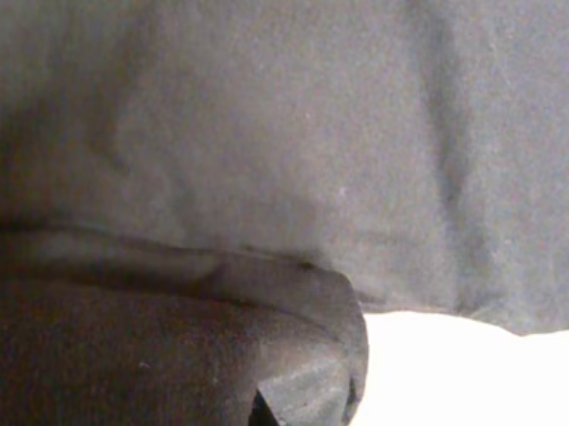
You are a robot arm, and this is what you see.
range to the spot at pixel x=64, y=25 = 0.14 metres.
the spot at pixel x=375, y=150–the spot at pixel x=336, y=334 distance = 0.07 metres.
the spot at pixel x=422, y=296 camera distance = 0.19 metres.
